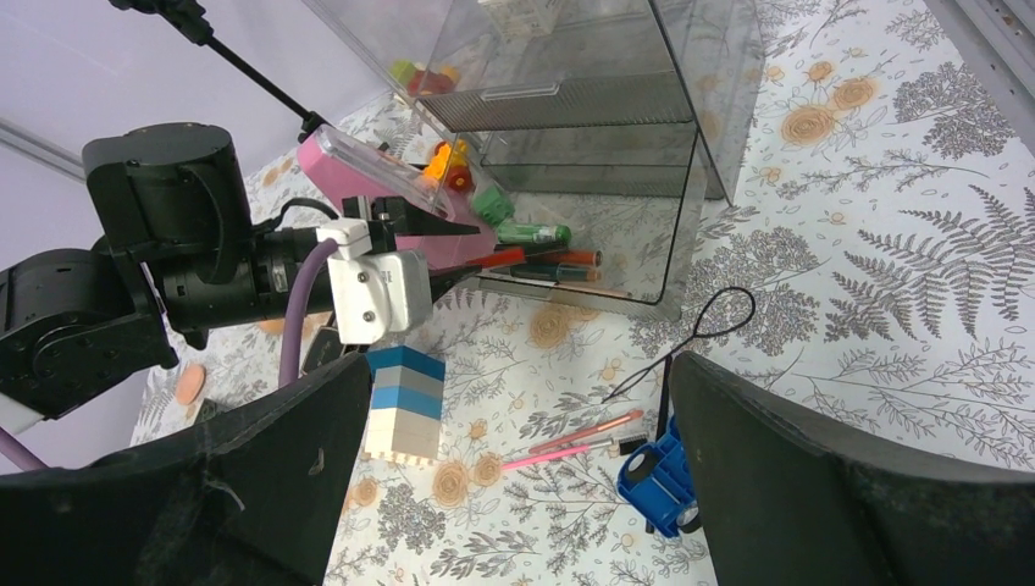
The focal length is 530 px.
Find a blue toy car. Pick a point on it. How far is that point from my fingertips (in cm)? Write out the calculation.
Where the fingertips would meet: pixel (519, 364), depth: about 14.9 cm
Blue toy car: pixel (656, 485), depth: about 35.8 cm
Forward = object depth - fingertip depth = 35.8 - 14.9 = 20.9 cm
Right of the fingertips: about 9.1 cm
Down from the fingertips: about 10.8 cm
Total distance = sqrt(forward^2 + right^2 + down^2) = sqrt(20.9^2 + 9.1^2 + 10.8^2) = 25.2 cm
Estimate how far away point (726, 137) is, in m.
0.409
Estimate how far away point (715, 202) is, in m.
0.457
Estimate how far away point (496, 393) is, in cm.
49.7
